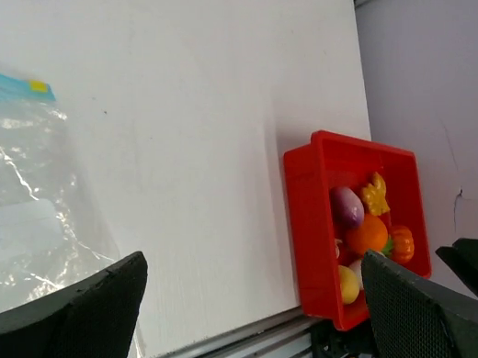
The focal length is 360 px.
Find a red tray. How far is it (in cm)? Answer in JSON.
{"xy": [336, 160], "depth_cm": 68.5}
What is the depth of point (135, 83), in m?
0.387
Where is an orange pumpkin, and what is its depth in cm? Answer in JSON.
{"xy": [404, 248], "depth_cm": 75.0}
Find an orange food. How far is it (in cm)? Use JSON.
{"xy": [370, 236], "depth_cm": 62.1}
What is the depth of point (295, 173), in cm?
54.9
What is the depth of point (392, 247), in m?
0.750
